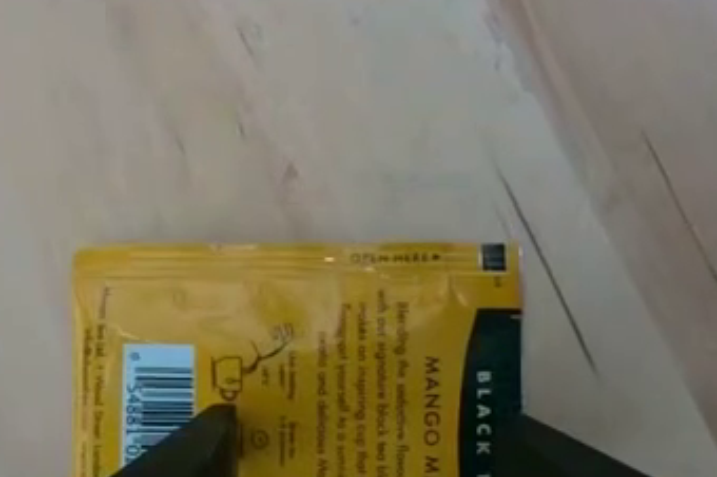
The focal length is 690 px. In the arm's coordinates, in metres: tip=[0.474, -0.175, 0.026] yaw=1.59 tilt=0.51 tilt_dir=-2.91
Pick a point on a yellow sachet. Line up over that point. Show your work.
Yellow sachet: at (340, 391)
Where the gripper would land: (377, 440)
Offset right in the image: about -0.006 m
Offset up in the image: about 0.008 m
Image right, in the arm's axes = (cos(yaw), sin(yaw)) = (cos(1.59), sin(1.59)) = (-0.019, 1.000)
Image up, in the arm's axes = (-sin(yaw), cos(yaw)) = (-1.000, -0.019)
Move = offset right * image right + offset up * image up = -0.006 * (-0.019, 1.000) + 0.008 * (-1.000, -0.019) = (-0.008, -0.006) m
New position = tip + move = (0.474, -0.175) + (-0.008, -0.006) = (0.466, -0.181) m
Length of the move = sqrt((-0.008)^2 + (-0.006)^2) = 0.010 m
Lined up to begin with (within 0.02 m)? 0.010 < 0.02, so yes
